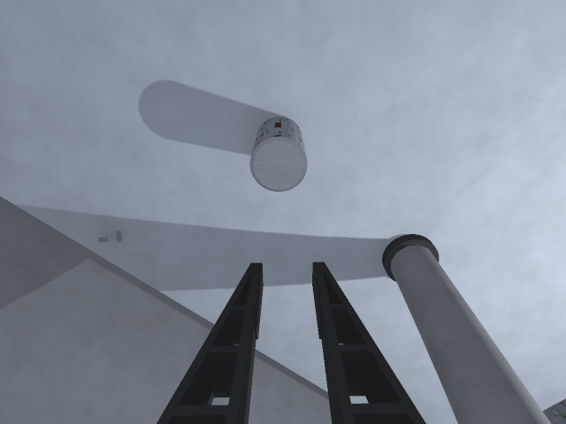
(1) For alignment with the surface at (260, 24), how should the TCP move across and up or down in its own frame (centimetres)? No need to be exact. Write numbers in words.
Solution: Left: three centimetres / up: twelve centimetres
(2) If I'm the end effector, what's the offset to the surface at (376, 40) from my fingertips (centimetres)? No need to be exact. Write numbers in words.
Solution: Right: twelve centimetres / up: eleven centimetres / forward: thirty-eight centimetres
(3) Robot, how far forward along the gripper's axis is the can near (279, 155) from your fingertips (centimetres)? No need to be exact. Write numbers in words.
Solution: Twenty-seven centimetres
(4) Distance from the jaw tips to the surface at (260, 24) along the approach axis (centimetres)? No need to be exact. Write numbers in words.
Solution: Thirty-eight centimetres
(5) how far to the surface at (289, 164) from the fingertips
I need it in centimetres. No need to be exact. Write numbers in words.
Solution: Twenty-seven centimetres
